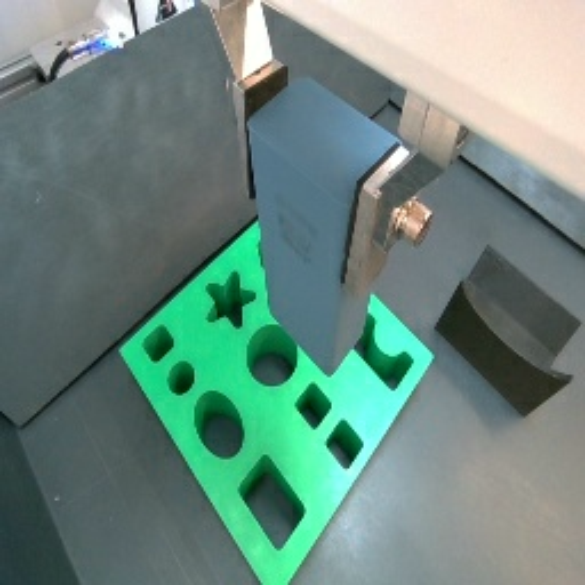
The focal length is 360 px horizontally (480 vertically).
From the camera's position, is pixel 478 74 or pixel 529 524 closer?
pixel 478 74

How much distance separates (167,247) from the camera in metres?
0.444

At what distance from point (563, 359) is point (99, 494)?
53.1cm

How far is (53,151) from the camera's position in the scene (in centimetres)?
35.5

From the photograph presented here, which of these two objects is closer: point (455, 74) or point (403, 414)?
point (455, 74)

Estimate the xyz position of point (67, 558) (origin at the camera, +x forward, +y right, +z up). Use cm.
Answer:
(32.7, -20.1, -18.3)

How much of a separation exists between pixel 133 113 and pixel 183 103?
0.058 m

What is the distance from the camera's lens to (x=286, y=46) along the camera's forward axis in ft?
1.518

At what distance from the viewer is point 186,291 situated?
15.47 inches

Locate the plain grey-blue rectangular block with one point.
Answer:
(309, 218)

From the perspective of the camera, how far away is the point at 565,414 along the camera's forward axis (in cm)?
39.7

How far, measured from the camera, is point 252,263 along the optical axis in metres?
0.412

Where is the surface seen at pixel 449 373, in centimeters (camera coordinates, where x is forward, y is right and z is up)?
(41.4, 19.0, -6.9)

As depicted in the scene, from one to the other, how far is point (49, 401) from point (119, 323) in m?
0.093

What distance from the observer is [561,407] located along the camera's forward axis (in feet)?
1.313

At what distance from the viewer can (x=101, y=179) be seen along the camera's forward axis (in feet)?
1.275

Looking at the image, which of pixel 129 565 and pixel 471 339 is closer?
pixel 129 565

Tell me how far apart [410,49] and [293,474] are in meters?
0.292
